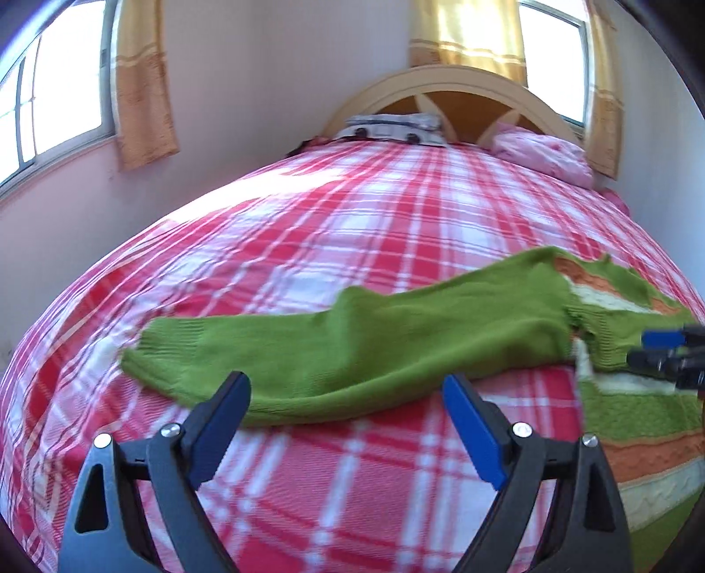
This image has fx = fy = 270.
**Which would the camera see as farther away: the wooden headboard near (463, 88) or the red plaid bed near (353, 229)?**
the wooden headboard

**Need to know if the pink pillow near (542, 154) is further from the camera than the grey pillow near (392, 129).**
no

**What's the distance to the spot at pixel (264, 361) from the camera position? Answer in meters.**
~0.172 m

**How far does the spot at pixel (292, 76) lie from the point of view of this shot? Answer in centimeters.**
~138.3 cm

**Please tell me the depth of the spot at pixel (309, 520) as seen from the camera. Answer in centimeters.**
~9.7 cm

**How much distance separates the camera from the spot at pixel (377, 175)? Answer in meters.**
~0.588 m

